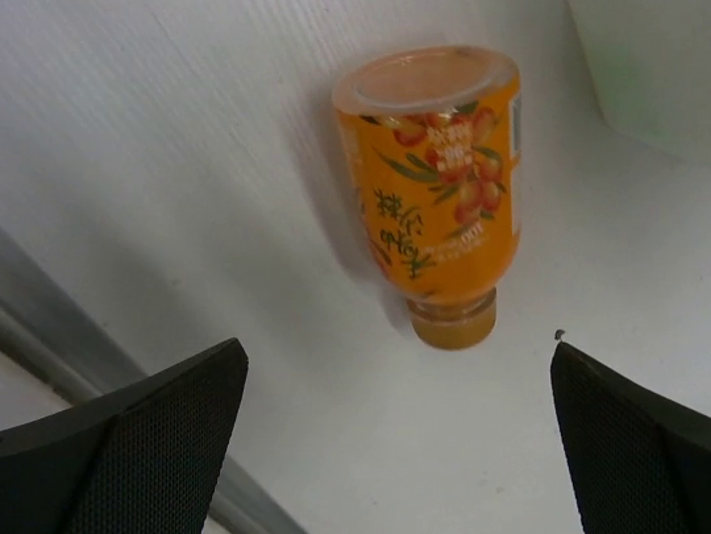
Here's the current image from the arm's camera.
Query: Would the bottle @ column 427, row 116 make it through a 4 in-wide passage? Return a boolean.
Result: True
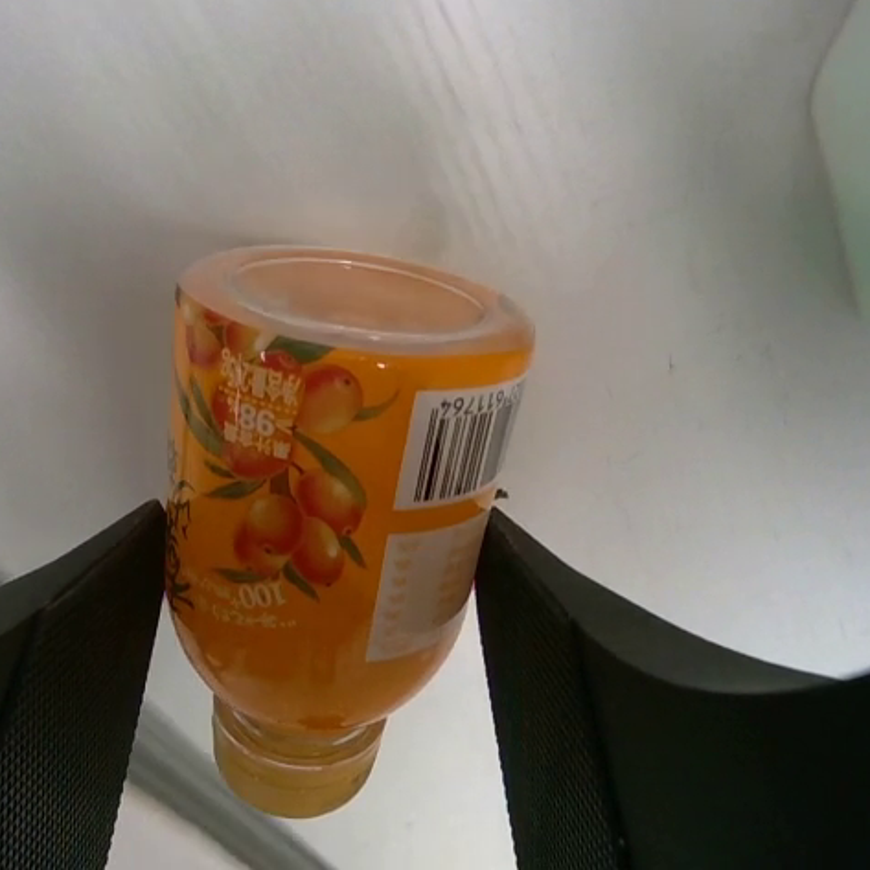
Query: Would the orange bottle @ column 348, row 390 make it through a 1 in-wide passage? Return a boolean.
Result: False
